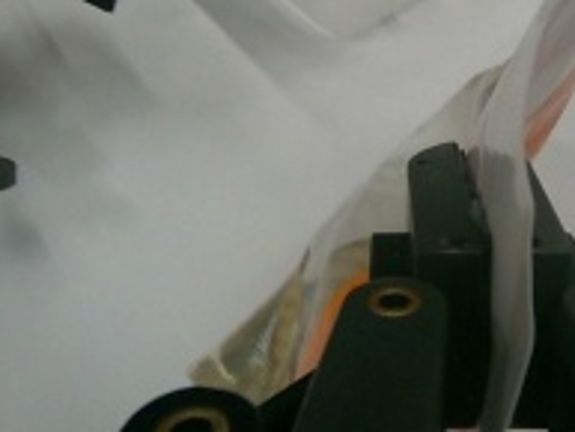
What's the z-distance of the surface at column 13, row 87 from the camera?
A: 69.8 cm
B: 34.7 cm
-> B: 34.7 cm
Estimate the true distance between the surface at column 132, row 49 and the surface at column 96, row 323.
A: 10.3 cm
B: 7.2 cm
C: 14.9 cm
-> C: 14.9 cm
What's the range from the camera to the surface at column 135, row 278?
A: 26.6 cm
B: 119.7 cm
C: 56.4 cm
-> A: 26.6 cm
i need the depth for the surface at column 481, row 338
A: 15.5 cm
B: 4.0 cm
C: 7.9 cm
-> C: 7.9 cm
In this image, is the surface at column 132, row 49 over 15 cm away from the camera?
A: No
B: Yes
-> B: Yes
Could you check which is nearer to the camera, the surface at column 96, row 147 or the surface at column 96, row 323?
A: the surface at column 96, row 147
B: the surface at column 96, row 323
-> B: the surface at column 96, row 323
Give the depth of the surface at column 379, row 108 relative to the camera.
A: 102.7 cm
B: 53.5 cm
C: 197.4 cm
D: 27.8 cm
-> D: 27.8 cm
